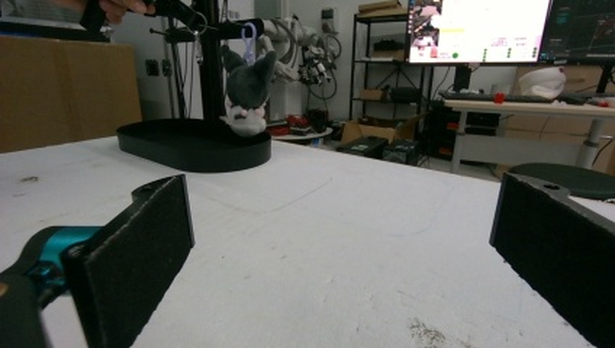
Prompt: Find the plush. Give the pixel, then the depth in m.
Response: column 247, row 90, 0.447 meters

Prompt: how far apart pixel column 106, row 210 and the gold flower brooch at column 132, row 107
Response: Not found.

